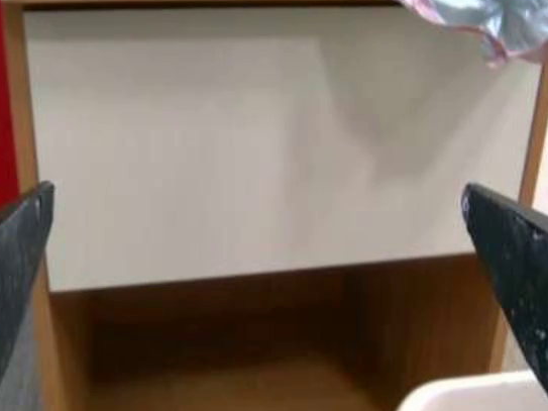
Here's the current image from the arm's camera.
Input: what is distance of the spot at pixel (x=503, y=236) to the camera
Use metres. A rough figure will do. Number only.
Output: 0.11
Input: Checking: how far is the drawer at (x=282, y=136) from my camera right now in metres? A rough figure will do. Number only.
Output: 0.34
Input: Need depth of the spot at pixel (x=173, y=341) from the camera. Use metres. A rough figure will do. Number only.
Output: 0.65
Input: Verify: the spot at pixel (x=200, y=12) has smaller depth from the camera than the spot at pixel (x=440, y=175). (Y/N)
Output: Y.
